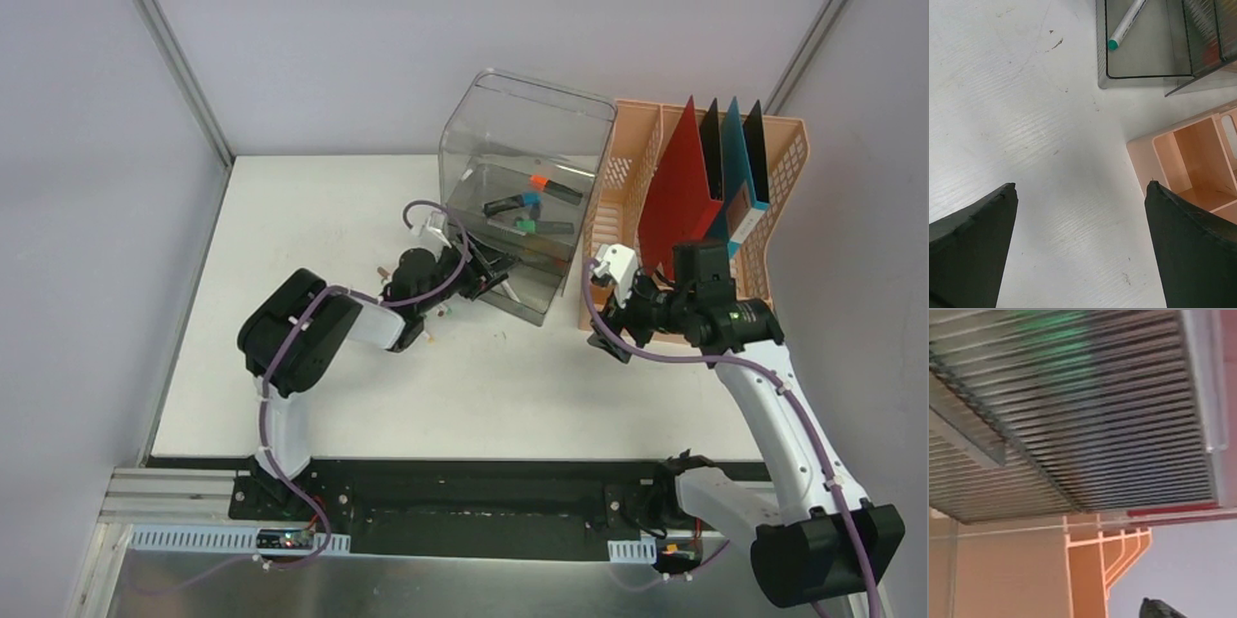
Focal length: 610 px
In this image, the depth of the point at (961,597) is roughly 295 millimeters.
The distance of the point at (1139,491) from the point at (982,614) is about 126 millimeters.
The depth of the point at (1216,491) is 211 millimeters.
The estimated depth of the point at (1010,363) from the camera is 116 millimeters.
